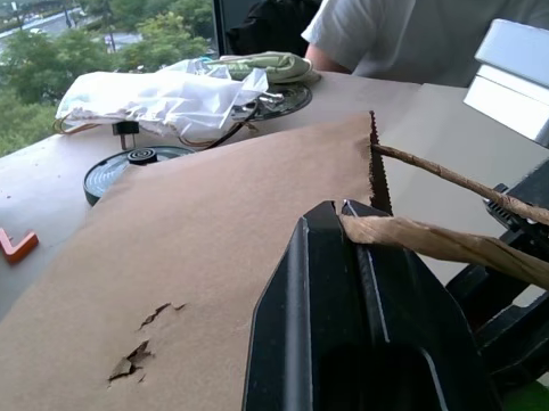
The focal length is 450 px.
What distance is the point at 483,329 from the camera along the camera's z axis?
0.136m

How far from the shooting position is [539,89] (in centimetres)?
9.7

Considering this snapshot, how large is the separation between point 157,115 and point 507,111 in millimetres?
478

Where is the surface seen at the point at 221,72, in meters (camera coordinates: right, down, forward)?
(-0.074, -0.189, 0.638)

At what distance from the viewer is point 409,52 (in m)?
0.848

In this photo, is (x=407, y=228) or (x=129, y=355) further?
(x=129, y=355)

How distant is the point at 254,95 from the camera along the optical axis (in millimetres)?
585

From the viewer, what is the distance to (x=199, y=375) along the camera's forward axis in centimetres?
11.5

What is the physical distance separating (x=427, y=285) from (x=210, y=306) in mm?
78

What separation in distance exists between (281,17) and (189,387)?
0.883 m

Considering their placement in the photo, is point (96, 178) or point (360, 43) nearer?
point (96, 178)

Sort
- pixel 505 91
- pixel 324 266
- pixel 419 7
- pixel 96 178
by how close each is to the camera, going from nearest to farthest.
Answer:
pixel 324 266, pixel 505 91, pixel 96 178, pixel 419 7

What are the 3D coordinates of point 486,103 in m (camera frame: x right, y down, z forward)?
(0.055, -0.027, 0.113)

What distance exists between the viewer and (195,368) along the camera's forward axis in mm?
117

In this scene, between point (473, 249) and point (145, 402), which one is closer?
point (473, 249)

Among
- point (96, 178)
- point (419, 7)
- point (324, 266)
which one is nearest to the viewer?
point (324, 266)

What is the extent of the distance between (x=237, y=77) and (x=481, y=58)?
565 mm

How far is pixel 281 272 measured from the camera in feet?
0.228

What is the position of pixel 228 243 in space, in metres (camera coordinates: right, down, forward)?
(-0.014, 0.012, 0.145)

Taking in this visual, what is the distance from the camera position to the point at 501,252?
71 millimetres

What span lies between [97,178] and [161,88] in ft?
0.542

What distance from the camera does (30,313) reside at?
0.157 meters

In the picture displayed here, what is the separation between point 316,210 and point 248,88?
1.744 ft
